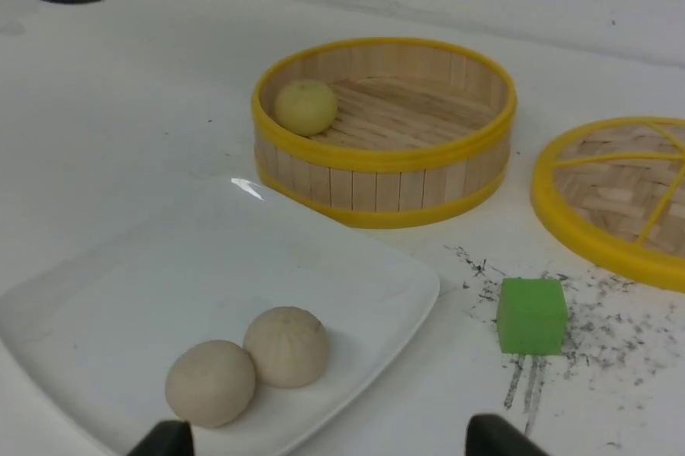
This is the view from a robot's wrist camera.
What's the actual width across the cube? Tell me briefly.
=> My estimate is 4.2 cm.
Of the basket seen at 403,166 and the cube, which is a longer way from the camera? Tell me briefly.
=> The basket.
